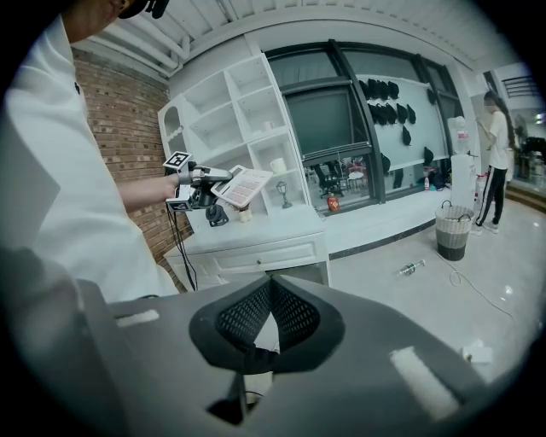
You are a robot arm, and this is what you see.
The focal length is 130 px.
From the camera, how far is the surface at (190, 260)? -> 67.1 centimetres
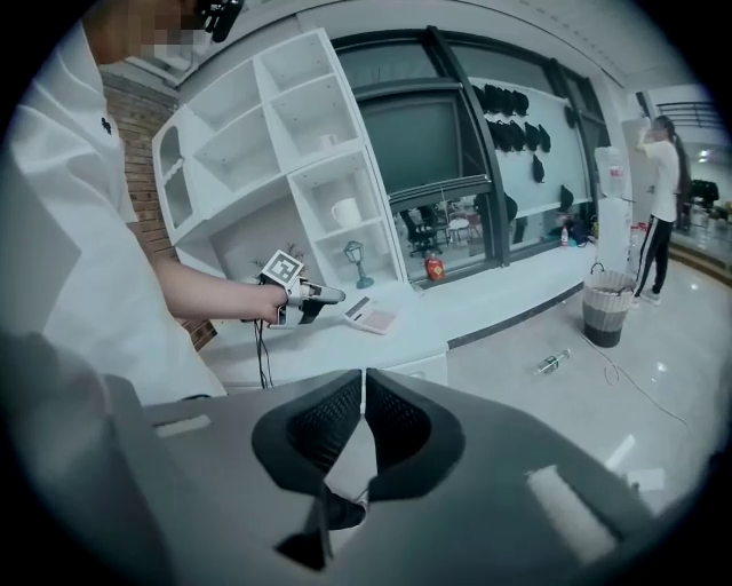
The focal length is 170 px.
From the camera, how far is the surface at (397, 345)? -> 36.7 centimetres
